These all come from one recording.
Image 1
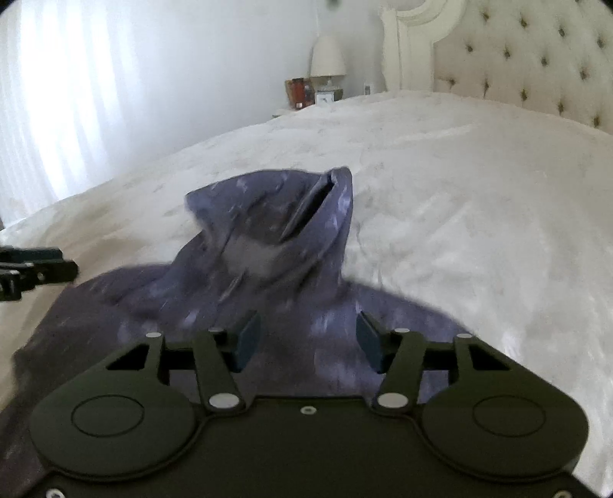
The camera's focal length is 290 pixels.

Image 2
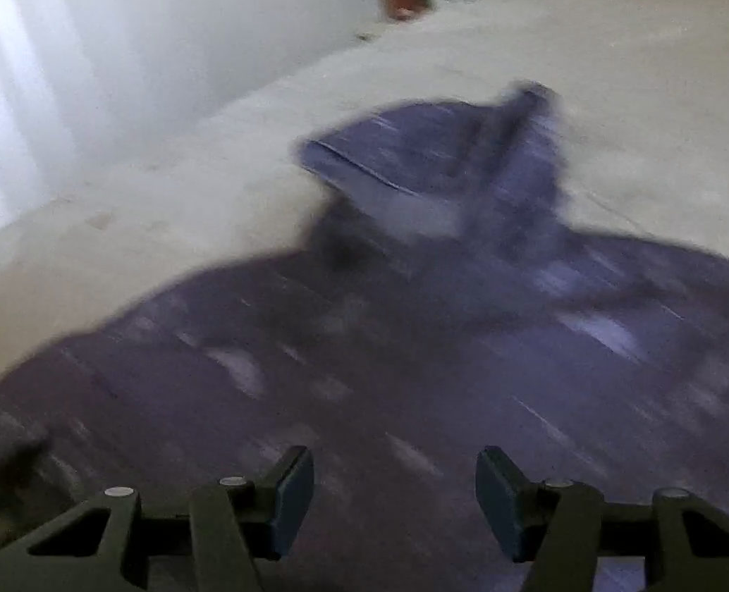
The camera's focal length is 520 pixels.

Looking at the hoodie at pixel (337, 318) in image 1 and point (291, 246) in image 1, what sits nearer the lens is the hoodie at pixel (337, 318) in image 1.
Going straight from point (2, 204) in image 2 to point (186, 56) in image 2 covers 62 cm.
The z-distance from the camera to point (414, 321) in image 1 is 21 cm.
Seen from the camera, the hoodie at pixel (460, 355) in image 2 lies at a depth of 26 cm.
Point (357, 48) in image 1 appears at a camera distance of 117 cm.
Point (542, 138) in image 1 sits 47 cm from the camera.
